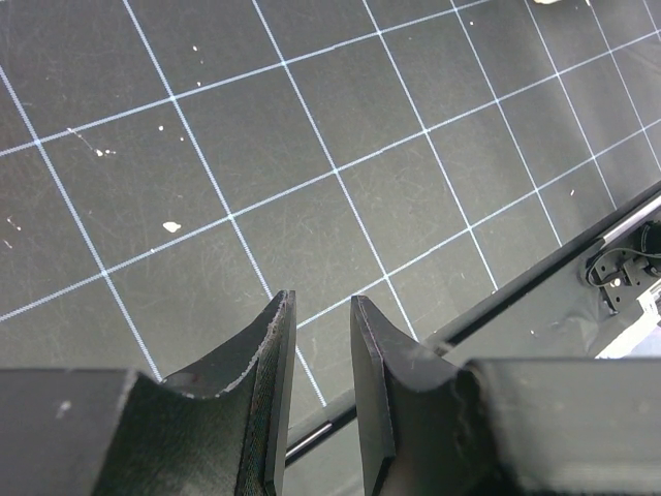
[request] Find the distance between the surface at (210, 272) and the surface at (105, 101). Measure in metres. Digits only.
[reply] 0.156
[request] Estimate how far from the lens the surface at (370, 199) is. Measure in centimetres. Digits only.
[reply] 38.1
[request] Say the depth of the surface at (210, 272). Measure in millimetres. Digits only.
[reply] 328
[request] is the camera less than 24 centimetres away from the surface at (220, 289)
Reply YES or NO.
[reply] NO
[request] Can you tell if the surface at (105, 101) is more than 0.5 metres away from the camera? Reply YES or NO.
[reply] NO
